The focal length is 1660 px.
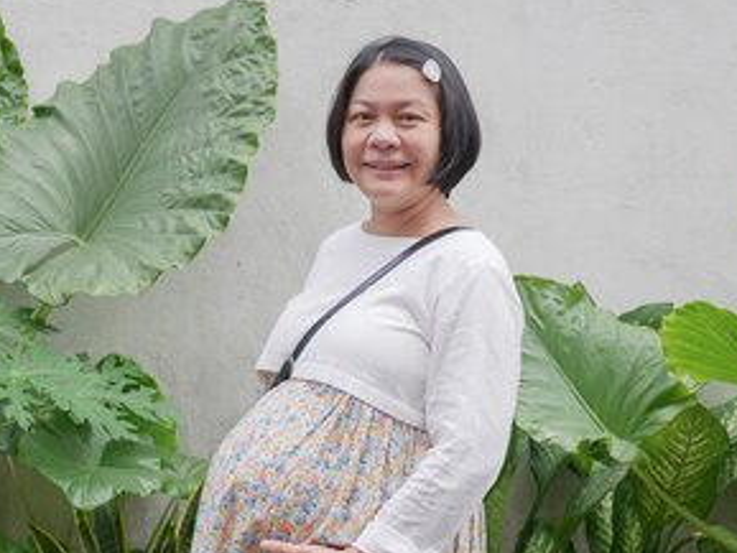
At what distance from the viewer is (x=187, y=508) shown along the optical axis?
2810mm

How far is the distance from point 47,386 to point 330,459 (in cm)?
68

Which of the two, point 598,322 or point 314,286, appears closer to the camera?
point 314,286

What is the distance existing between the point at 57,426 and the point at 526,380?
0.82m

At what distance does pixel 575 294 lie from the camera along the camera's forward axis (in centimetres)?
301

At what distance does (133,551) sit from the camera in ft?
9.75

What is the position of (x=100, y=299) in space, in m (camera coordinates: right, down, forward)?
(-0.51, 0.04, 3.11)

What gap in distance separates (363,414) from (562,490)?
4.62ft

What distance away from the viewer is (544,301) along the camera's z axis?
9.89ft

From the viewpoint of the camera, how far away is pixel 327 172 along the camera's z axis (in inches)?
125

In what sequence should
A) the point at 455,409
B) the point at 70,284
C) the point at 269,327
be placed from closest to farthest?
the point at 455,409 < the point at 70,284 < the point at 269,327

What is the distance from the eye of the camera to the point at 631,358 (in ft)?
9.71

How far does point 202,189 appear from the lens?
110 inches

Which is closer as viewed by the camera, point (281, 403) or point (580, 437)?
point (281, 403)

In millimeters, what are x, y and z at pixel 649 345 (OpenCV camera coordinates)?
(494, 121, 2973)

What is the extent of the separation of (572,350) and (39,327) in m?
0.94

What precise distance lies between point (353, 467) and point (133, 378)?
3.14 feet

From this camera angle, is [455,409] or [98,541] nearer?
[455,409]

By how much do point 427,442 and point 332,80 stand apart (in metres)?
1.41

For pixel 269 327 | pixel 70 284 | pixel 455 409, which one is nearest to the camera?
pixel 455 409

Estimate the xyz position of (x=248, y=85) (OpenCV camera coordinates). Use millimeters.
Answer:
(-213, -339, 2930)

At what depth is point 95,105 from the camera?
2.93 metres

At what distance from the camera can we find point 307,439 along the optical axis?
6.05 ft
